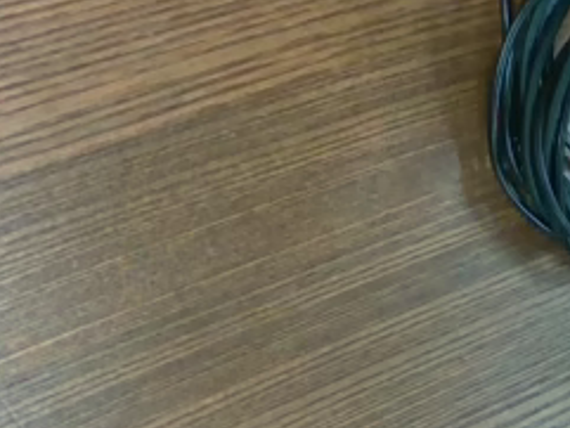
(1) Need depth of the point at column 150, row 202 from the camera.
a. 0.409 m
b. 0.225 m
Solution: b
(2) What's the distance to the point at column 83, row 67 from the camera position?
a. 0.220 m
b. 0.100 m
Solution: a
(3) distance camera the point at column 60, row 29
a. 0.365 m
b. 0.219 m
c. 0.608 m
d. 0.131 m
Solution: b
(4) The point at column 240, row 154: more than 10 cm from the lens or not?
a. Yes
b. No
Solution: a
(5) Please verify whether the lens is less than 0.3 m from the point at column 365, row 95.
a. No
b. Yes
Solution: b
